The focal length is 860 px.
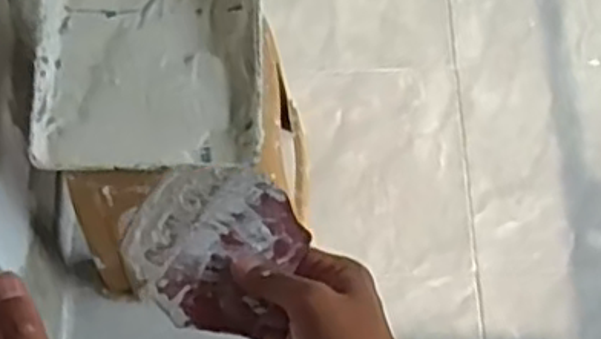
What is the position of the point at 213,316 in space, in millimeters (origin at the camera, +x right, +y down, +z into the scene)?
(-50, 85, 489)

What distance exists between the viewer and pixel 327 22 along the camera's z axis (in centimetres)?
163.4

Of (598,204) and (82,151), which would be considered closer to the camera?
(82,151)

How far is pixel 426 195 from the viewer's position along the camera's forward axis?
1506mm

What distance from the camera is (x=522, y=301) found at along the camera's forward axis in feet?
4.71

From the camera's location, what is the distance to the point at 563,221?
1.48 meters

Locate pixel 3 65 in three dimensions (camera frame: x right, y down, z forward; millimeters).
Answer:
(-399, -138, 1171)

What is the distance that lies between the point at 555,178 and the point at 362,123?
1.149 ft

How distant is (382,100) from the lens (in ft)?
5.16

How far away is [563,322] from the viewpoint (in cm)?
142.1

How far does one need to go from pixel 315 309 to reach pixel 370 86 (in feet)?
3.83

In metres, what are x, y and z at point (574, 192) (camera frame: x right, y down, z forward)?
(0.476, 0.042, 1.506)

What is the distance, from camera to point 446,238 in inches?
58.26

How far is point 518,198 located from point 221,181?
1072 millimetres

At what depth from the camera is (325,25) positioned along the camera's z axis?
163.3cm

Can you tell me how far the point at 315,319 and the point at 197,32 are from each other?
2.357 ft

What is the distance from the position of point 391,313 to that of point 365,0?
600 mm

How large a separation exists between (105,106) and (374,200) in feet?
1.96

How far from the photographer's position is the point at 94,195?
1124mm
